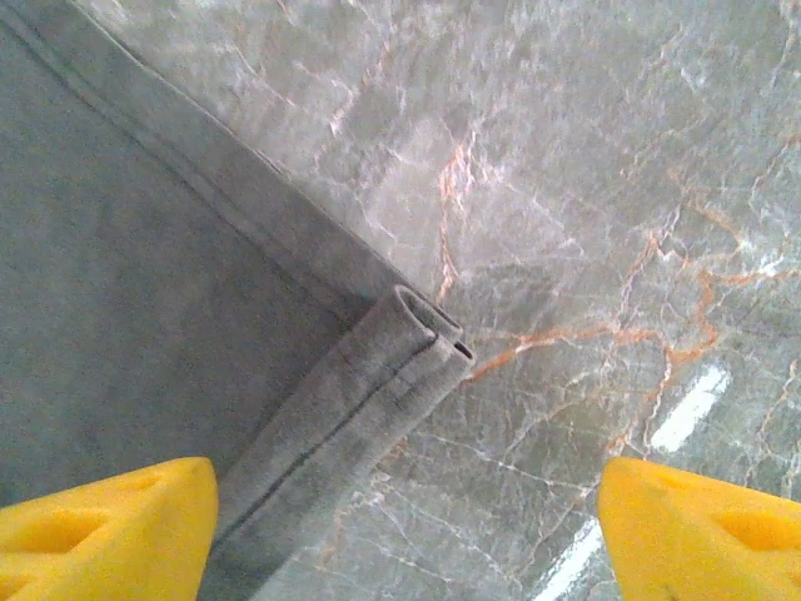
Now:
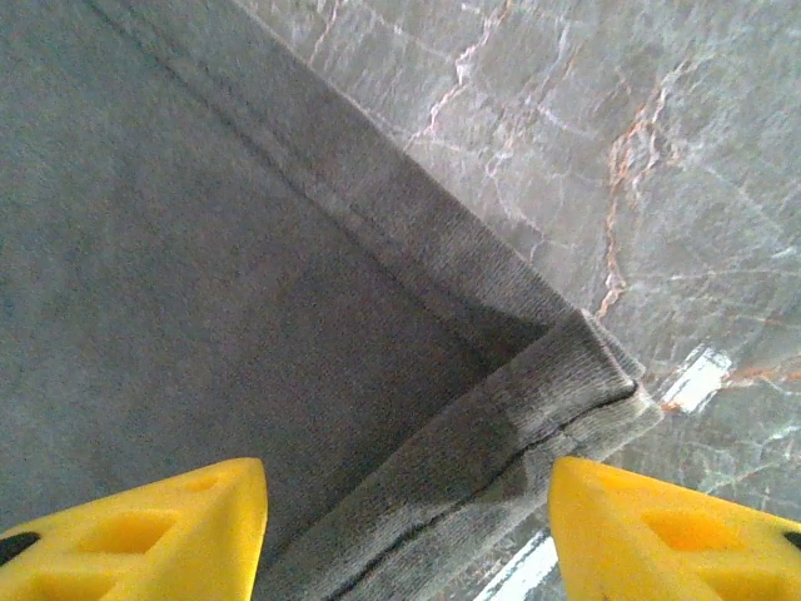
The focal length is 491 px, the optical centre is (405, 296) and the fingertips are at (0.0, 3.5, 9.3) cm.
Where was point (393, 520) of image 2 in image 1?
[285, 450]
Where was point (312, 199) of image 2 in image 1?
[231, 224]
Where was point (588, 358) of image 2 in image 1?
[397, 317]
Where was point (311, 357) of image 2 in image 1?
[232, 340]
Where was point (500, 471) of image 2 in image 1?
[357, 408]
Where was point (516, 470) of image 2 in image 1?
[369, 407]
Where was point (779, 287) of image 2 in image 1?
[565, 268]
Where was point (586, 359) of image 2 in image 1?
[395, 318]
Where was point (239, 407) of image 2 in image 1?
[184, 381]
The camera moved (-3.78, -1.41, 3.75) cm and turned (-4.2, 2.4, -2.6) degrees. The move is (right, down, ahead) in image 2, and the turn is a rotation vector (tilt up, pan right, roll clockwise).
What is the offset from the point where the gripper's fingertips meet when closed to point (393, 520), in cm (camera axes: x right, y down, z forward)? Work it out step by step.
Match in image 1: (285, 450)
Lens distortion: small
Without the rotation = (285, 450) rotated by (4.2, -2.4, 2.6) degrees = (260, 407)
Parallax in x = 260 - 393 = -133 px
Pixels from centre = 260 - 405 = -145 px
Depth = (focal length * move right - pixels from centre * move ahead) / parallax = (491 * (-3.78) - (-145) * 3.75) / (-133) = (-1855.98 - (-543.75)) / (-133) = -1312.23 / (-133) = 9.9 cm
Right of the camera = (x - centre x) * depth / focal length = (393 - 405) * 9.9 / 491 = -0.2 cm
Down from the camera = (y - centre y) * depth / focal length = (520 - 296) * 9.9 / 491 = 4.5 cm
From the fingertips = (right, down, depth) - fingertips = (-0.2, 4.5, 9.9) - (0.0, 3.5, 9.3) = (-0.2, 1.0, 0.6) cm
Would closing now pinch that exact spot? maybe
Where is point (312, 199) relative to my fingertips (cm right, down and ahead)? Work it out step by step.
Match in image 1: (231, 224)
Lens distortion: small
Without the rotation = (231, 224) rotated by (4.2, -2.4, 2.6) degrees = (209, 177)
Parallax in x = 209 - 312 = -103 px
Pixels from centre = 209 - 405 = -196 px
Depth = (focal length * move right - pixels from centre * move ahead) / parallax = (491 * (-3.78) - (-196) * 3.75) / (-103) = (-1855.98 - (-735)) / (-103) = -1120.98 / (-103) = 10.9 cm
Right of the camera = (x - centre x) * depth / focal length = (312 - 405) * 10.9 / 491 = -2.1 cm
Down from the camera = (y - centre y) * depth / focal length = (199 - 296) * 10.9 / 491 = -2.2 cm
From the fingertips = (right, down, depth) - fingertips = (-2.1, -2.2, 10.9) - (0.0, 3.5, 9.3) = (-2.1, -5.7, 1.6) cm
Would closing now pinch that exact spot? no
